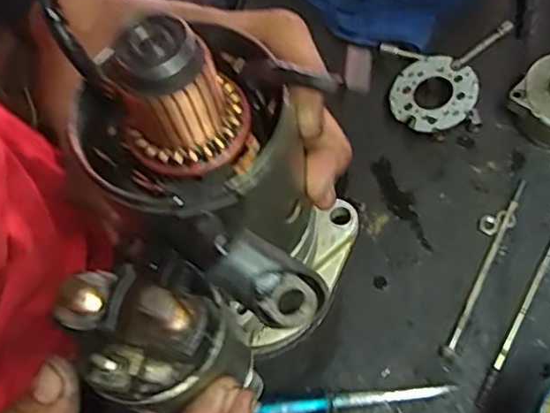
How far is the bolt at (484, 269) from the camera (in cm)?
49.5
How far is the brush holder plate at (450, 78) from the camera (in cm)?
55.1
